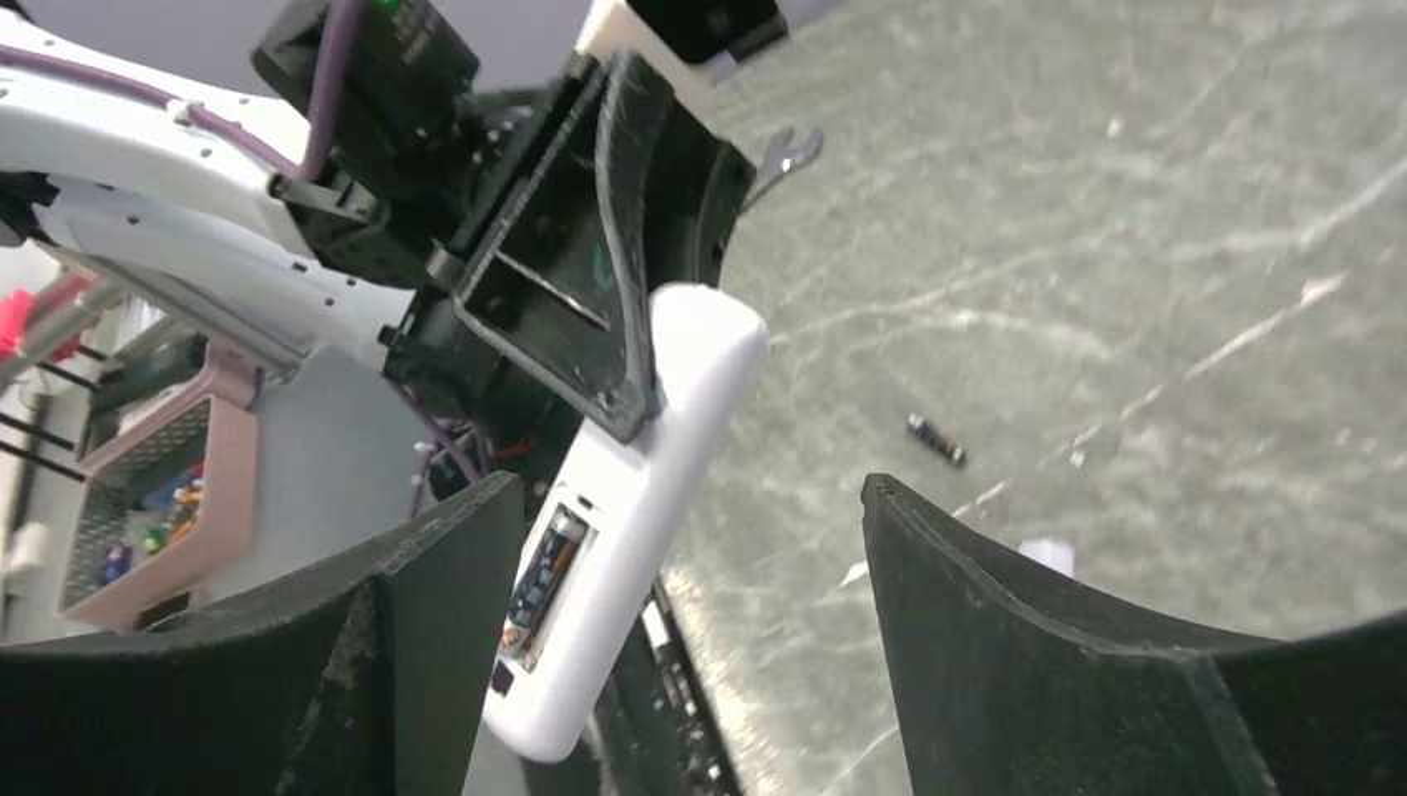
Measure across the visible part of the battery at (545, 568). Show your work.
True size: about 4.3 cm
Opposite edges: (504, 652), (573, 514)
Size in pixels = sqrt((573 - 504)^2 + (652 - 514)^2) = 154 px
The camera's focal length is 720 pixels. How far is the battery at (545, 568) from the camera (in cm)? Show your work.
Distance = focal length * true size / size in pixels = 720 * 4.3 / 154 = 20.1 cm
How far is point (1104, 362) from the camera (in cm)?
42.7
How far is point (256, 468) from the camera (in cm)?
70.9
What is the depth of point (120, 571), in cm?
70.2
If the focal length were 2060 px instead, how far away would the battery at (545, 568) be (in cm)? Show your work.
Distance = focal length * true size / size in pixels = 2060 * 4.3 / 154 = 57.5 cm
